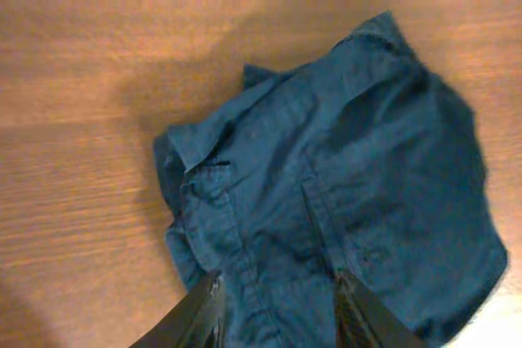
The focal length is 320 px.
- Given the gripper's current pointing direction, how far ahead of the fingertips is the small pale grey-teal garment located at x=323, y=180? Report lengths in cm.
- Approx. 17.5 cm.
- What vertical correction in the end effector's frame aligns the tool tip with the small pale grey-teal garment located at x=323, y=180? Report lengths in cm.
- 5.4 cm down.
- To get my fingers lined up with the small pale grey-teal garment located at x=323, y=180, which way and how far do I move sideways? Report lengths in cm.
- 3.6 cm to the right.
